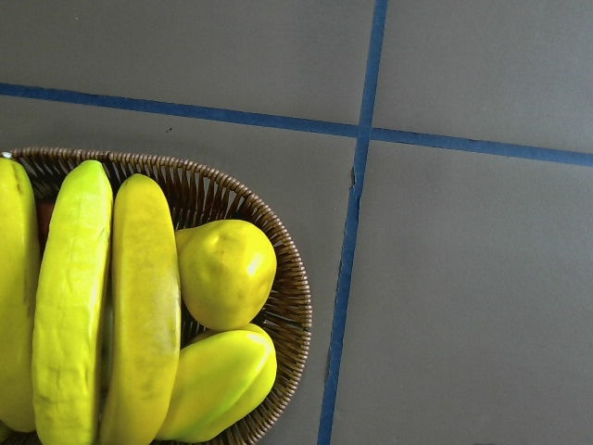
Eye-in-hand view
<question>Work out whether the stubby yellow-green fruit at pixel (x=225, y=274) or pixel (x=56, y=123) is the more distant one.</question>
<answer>Pixel (x=56, y=123).</answer>
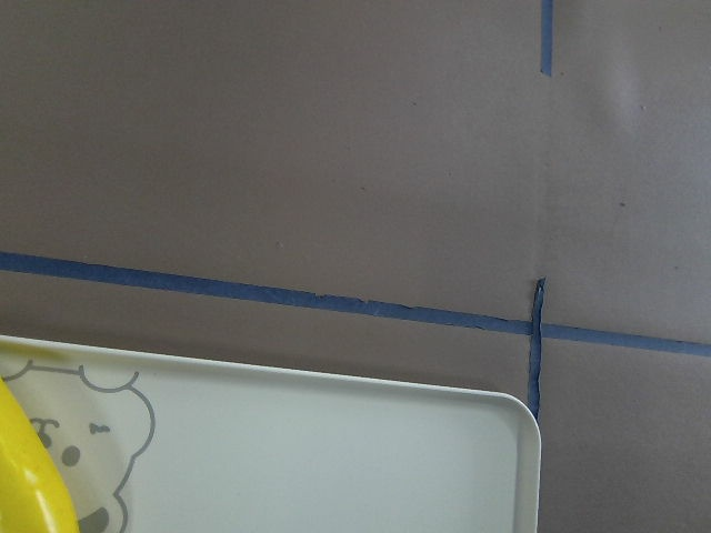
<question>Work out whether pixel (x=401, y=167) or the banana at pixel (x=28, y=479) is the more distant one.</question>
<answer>Pixel (x=401, y=167).</answer>
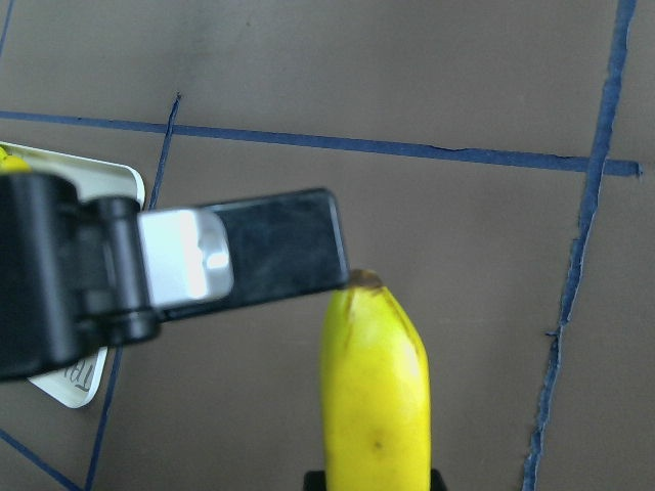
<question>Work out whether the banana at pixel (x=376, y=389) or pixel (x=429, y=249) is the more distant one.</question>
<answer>Pixel (x=429, y=249).</answer>
